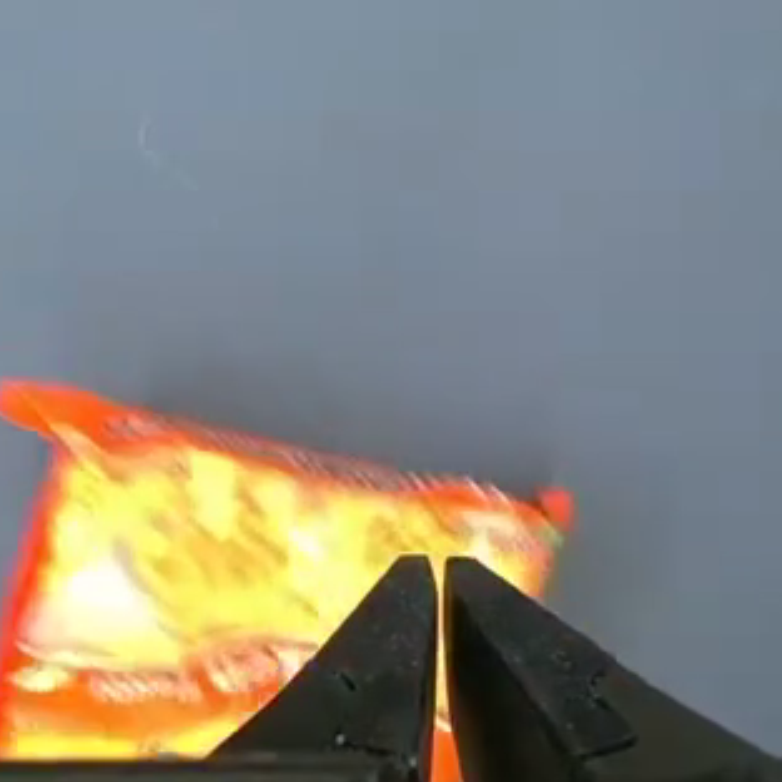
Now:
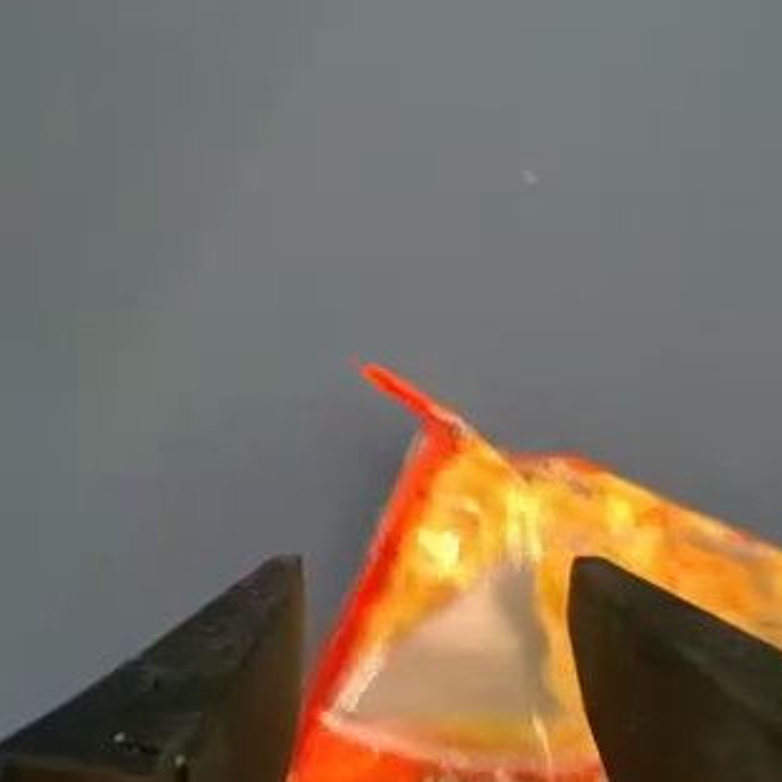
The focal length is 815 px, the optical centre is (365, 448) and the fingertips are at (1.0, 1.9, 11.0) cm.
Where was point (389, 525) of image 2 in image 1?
[40, 514]
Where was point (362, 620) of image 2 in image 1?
[32, 582]
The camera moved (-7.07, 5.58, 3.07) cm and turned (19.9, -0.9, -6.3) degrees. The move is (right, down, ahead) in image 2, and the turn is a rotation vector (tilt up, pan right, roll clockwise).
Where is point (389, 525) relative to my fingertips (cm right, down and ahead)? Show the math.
Match in image 1: (40, 514)
Lens distortion: small
With the camera's turn undone = (40, 514) rotated by (-19.9, 0.9, 6.3) degrees = (5, 777)
Shift in x = 5 − 389 = -384 px
Pixels from centre = 5 − 365 = -360 px
Depth = (focal length × move right − pixels from centre × move ahead) / shift = (815 × (-7.07) − (-360) × 3.07) / (-384) = (-5762.05 − (-1105.2)) / (-384) = -4656.85 / (-384) = 12.1 cm
Right of the camera = (x − centre x) × depth / focal length = (389 − 365) × 12.1 / 815 = 0.4 cm
Down from the camera = (y − centre y) × depth / focal length = (525 − 448) × 12.1 / 815 = 1.1 cm
From the fingertips = (right, down, depth) − fingertips = (0.4, 1.1, 12.1) − (1.0, 1.9, 11.0) = (-0.6, -0.8, 1.1) cm
If I closed now, would that point be between the fingertips? maybe
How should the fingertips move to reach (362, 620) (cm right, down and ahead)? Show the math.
Match in image 1: (32, 582)
Lens distortion: small
With the camera's turn undone = (32, 582) rotated by (-19.9, 0.9, 6.3) degrees = (-23, 857)
Shift in x = -23 − 362 = -385 px
Pixels from centre = -23 − 365 = -388 px
Depth = (focal length × move right − pixels from centre × move ahead) / shift = (815 × (-7.07) − (-388) × 3.07) / (-385) = (-5762.05 − (-1191.16)) / (-385) = -4570.89 / (-385) = 11.9 cm
Right of the camera = (x − centre x) × depth / focal length = (362 − 365) × 11.9 / 815 = 0.0 cm
Down from the camera = (y − centre y) × depth / focal length = (620 − 448) × 11.9 / 815 = 2.5 cm
From the fingertips = (right, down, depth) − fingertips = (0.0, 2.5, 11.9) − (1.0, 1.9, 11.0) = (-1.0, 0.6, 0.9) cm
If I closed now, would that point be between the fingertips? maybe
